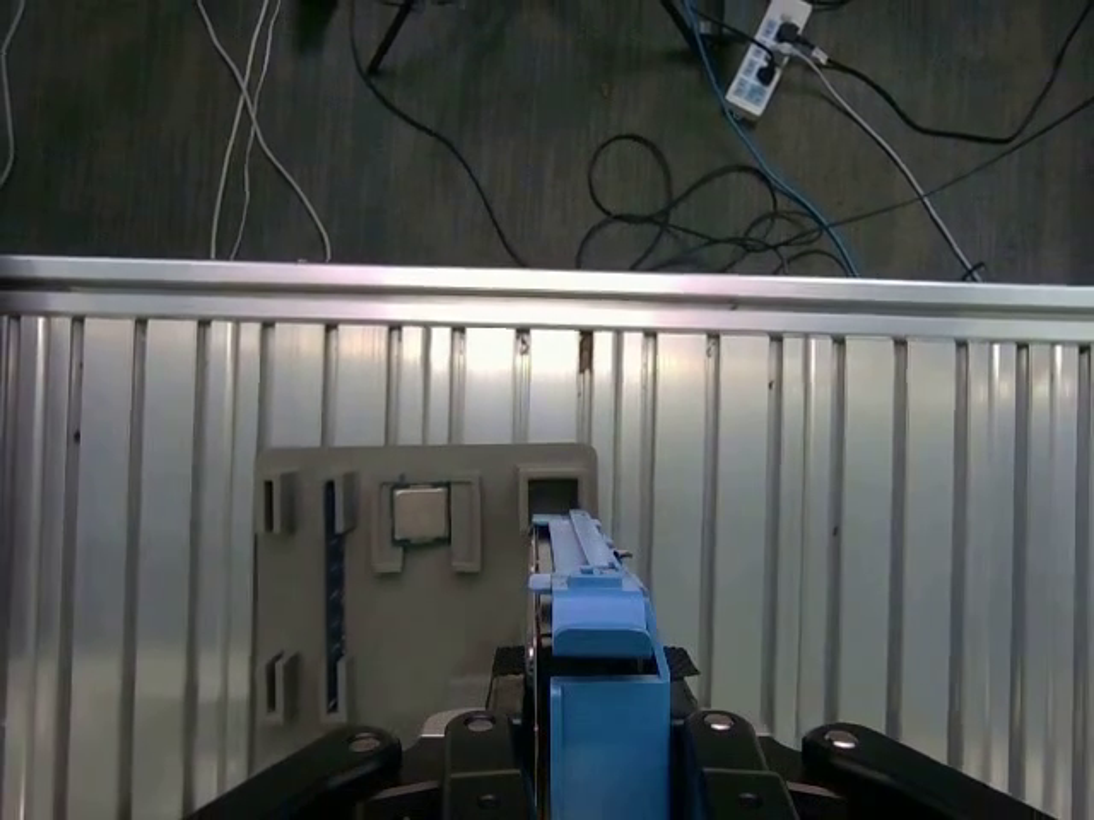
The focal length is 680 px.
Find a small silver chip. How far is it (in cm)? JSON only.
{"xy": [419, 515], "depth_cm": 40.6}
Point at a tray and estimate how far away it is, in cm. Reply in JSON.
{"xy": [310, 598], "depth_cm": 41.3}
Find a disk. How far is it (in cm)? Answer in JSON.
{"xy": [590, 656], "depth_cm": 12.2}
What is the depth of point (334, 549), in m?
0.397
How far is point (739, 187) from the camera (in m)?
1.280
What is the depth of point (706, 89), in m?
1.282
